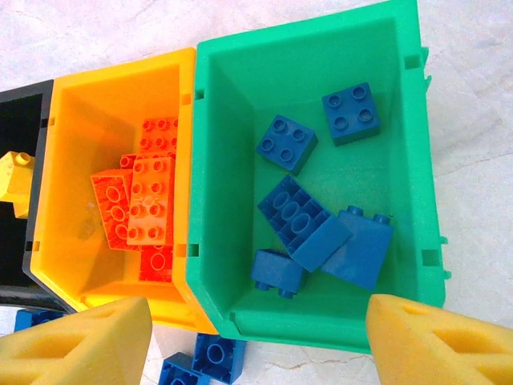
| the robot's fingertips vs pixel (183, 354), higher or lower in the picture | higher |
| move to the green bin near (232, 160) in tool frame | left by 1 inch / up by 0 inches / forward by 5 inches |
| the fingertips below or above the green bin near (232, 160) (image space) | below |
